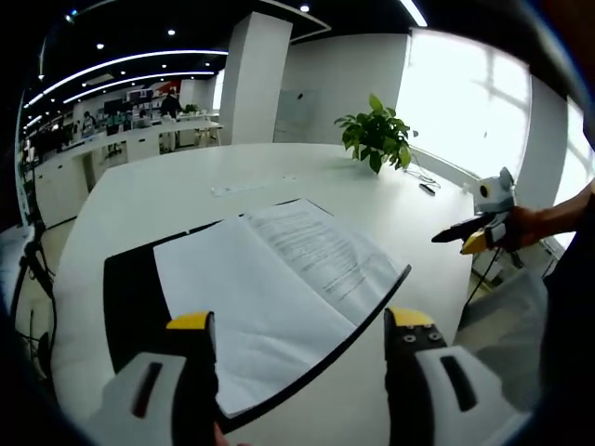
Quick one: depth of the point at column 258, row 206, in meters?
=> About 0.449 m.
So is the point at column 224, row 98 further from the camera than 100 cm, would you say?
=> Yes.
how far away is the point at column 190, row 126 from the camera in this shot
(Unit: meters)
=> About 1.952 m.
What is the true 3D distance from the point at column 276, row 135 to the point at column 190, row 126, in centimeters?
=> About 195.9 cm.
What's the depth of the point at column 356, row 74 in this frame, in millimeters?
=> About 2165 mm.
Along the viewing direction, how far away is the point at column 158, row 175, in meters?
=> About 0.547 m.
